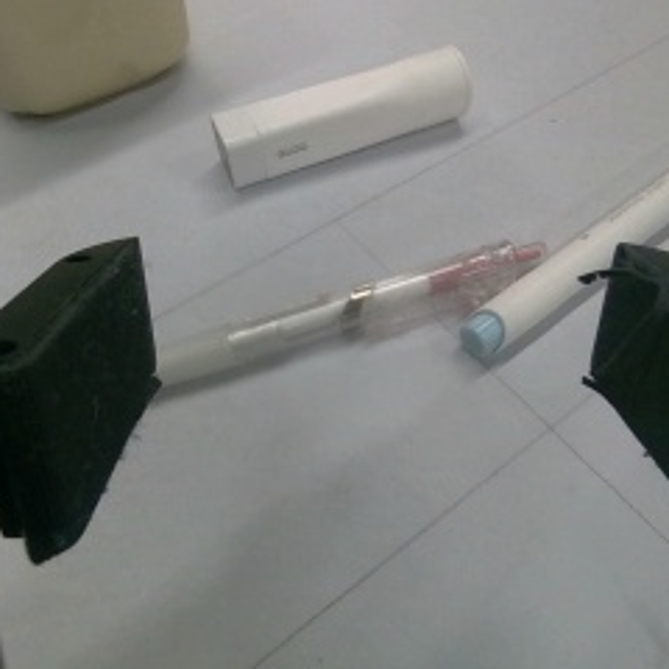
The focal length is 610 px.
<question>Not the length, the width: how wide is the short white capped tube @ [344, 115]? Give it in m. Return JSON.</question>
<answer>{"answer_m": 0.024}</answer>
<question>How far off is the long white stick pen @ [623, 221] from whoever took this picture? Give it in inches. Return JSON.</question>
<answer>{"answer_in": 7.1}</answer>
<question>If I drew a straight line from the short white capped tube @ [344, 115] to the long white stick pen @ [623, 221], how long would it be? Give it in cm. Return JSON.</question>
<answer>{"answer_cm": 9.3}</answer>
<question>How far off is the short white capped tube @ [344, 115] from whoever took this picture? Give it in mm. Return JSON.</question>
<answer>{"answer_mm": 198}</answer>
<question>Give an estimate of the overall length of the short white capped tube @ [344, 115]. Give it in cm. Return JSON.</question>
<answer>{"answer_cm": 8.8}</answer>
